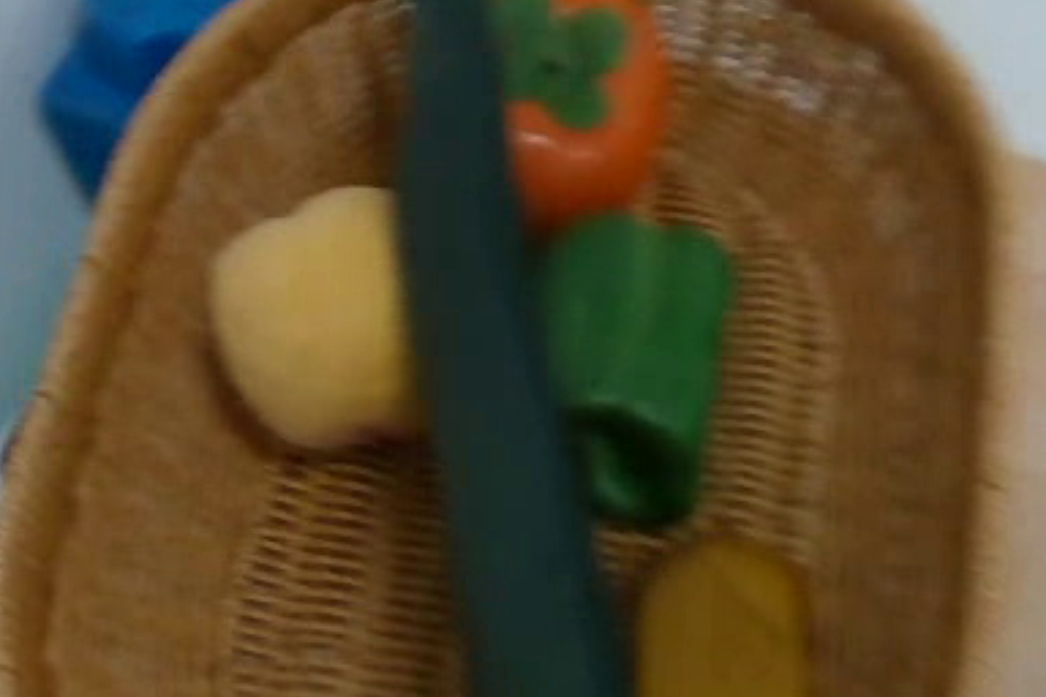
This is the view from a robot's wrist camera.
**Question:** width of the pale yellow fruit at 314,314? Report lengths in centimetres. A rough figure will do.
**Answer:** 6 centimetres

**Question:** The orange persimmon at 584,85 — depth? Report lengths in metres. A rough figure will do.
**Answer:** 0.50 metres

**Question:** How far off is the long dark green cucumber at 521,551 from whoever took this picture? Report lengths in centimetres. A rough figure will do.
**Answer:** 40 centimetres

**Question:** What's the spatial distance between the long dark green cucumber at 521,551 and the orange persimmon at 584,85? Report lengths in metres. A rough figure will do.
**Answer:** 0.18 metres

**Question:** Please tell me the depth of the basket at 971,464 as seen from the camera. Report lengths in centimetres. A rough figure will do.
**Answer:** 44 centimetres

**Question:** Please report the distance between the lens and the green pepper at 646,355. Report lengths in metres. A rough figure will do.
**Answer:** 0.46 metres

